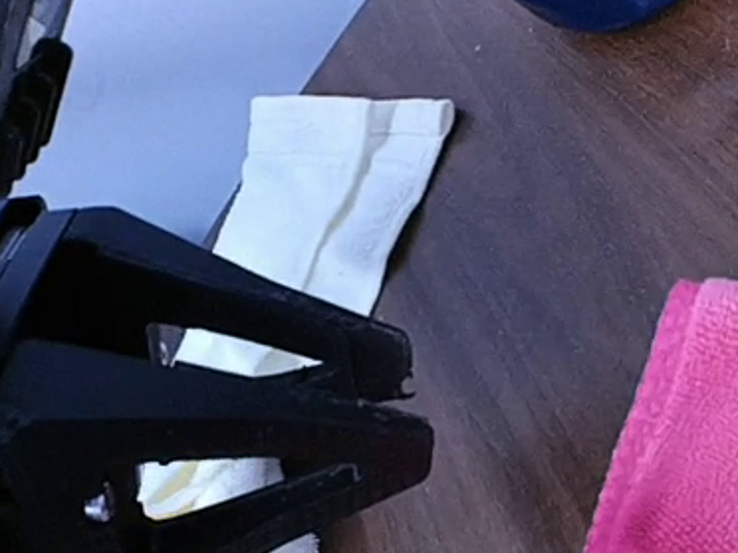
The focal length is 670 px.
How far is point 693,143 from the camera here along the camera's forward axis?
0.155 meters

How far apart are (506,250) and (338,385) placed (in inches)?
3.04

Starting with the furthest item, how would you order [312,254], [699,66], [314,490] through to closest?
[312,254], [699,66], [314,490]

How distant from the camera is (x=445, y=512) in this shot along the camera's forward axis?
0.596ft

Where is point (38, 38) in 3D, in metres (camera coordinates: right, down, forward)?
(-0.051, -0.039, 0.092)

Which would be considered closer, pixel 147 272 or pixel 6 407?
pixel 6 407

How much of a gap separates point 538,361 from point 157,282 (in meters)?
0.100

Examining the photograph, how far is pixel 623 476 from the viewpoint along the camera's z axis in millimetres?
109

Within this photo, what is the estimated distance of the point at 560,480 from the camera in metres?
0.156

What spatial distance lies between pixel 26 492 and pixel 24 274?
0.043 meters

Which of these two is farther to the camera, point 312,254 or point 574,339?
point 312,254

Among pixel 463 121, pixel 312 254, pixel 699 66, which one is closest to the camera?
pixel 699 66

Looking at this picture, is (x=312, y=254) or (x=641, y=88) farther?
(x=312, y=254)

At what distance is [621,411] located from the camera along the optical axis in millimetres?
149

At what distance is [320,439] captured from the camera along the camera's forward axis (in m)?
0.114

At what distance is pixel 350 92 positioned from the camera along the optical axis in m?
0.310

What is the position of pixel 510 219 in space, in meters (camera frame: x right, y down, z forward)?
(0.043, -0.018, 0.200)

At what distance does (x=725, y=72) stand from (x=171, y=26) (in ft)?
1.074

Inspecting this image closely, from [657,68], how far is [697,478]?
4.57 inches

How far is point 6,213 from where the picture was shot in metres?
0.141

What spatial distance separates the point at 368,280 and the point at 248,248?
0.089m

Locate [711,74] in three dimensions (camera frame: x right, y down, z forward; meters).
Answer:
(0.089, -0.054, 0.156)

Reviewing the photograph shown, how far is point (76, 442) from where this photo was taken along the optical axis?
9.4 centimetres
